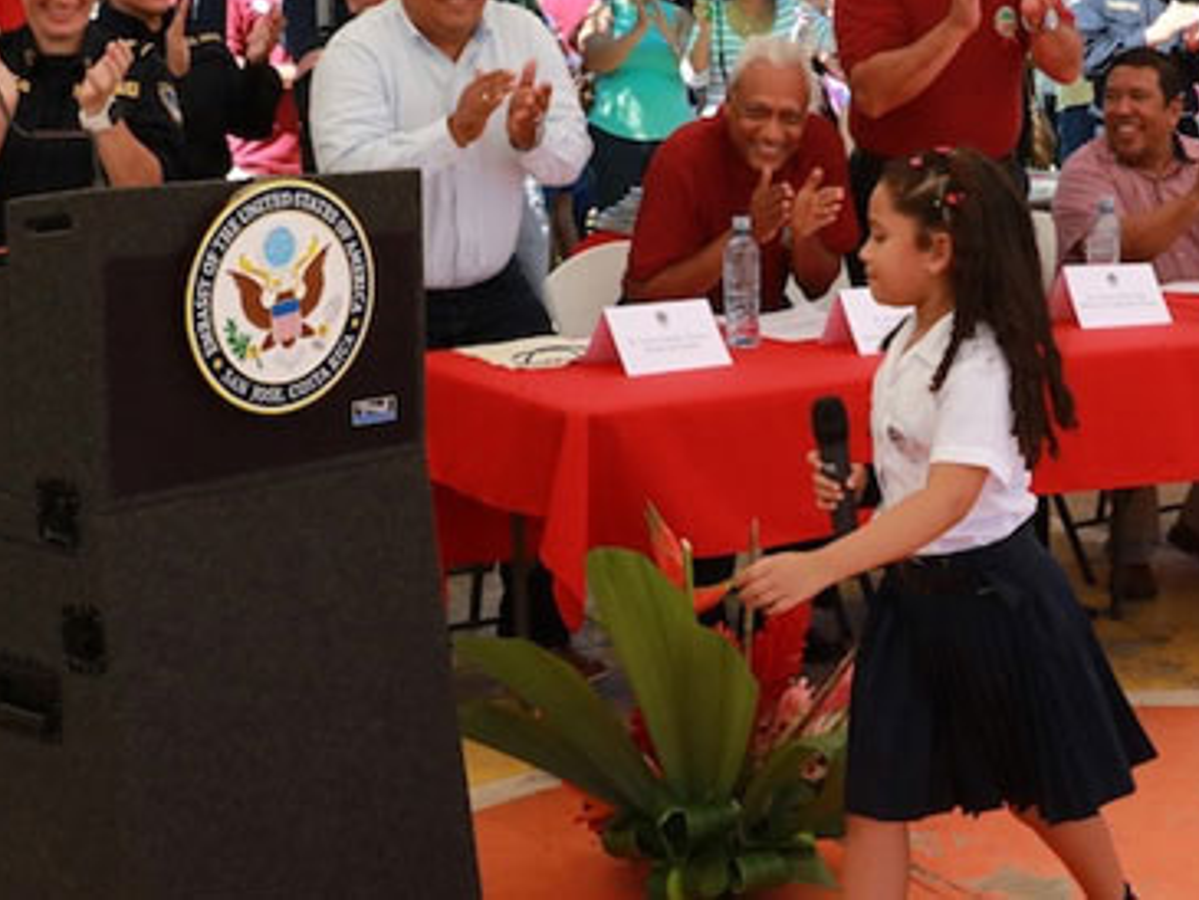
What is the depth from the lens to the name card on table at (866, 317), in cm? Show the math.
Opposite edges: (830, 301), (893, 332)
Real span parallel to the image plane ≈ 14.1 cm
Span in pixels = √((893 - 830)² + (332 - 301)²) = 70 px
Focal length ≈ 2290 px
Distance from the camera = focal length · real span / span in pixels = 2290 · 14.1 / 70 = 461.3 cm
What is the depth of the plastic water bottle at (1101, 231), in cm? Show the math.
Opposite edges: (1106, 197), (1107, 264)
Real span parallel to the image plane ≈ 15.8 cm
Span in pixels = √((1107 - 1106)² + (264 - 197)²) = 67 px
Distance from the camera = focal length · real span / span in pixels = 2290 · 15.8 / 67 = 540.0 cm
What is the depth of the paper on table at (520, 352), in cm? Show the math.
Opposite edges: (463, 355), (587, 340)
Real span parallel to the image plane ≈ 25.2 cm
Span in pixels = √((587 - 463)² + (355 - 340)²) = 125 px
Distance from the camera = focal length · real span / span in pixels = 2290 · 25.2 / 125 = 461.7 cm
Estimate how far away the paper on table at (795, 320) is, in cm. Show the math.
Opposite edges: (759, 324), (829, 319)
Real span parallel to the image plane ≈ 15.1 cm
Span in pixels = √((829 - 759)² + (324 - 319)²) = 70 px
Distance from the camera = focal length · real span / span in pixels = 2290 · 15.1 / 70 = 494.0 cm
